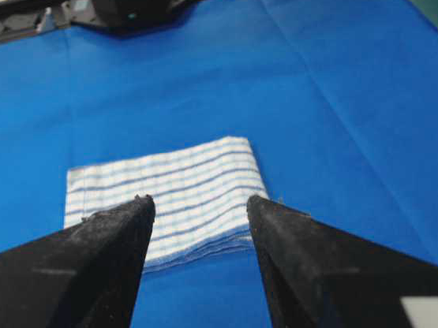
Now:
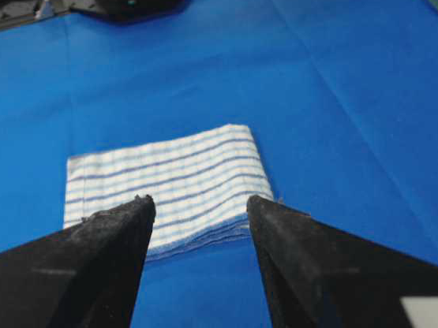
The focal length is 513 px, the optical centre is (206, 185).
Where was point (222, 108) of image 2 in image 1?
[221, 120]
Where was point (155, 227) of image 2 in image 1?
[154, 238]
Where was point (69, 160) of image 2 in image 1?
[69, 172]
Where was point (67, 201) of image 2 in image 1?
[67, 212]
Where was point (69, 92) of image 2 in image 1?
[70, 104]
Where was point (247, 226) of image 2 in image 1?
[246, 237]
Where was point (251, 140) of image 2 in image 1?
[250, 153]
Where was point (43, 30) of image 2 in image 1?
[44, 43]
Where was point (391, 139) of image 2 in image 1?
[389, 152]
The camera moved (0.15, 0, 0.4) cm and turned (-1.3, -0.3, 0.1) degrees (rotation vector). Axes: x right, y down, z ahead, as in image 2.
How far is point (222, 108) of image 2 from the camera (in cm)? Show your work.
Same point in image 1: (221, 120)
Lens distortion: small
Without the rotation = (221, 120) rotated by (1.3, 0.3, -0.1) degrees = (224, 108)
Disparity in x = 224 − 222 = 2 px, too small to triangulate
Depth ≈ 55.6 cm
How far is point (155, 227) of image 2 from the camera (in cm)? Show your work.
Same point in image 1: (154, 238)
Lens distortion: small
Without the rotation = (154, 238) rotated by (1.3, 0.3, -0.1) degrees = (157, 226)
Disparity in x = 157 − 155 = 2 px, too small to triangulate
Depth ≈ 43.5 cm
